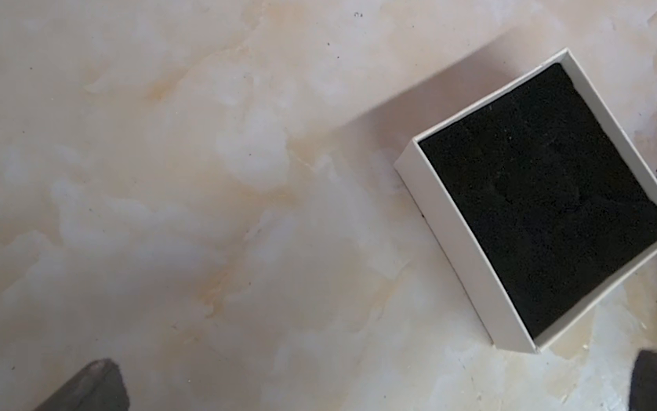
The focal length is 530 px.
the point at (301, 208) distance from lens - 20 cm
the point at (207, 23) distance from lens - 21 cm
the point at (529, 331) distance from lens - 17 cm
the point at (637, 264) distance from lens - 17 cm
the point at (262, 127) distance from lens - 21 cm
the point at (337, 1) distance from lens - 22 cm
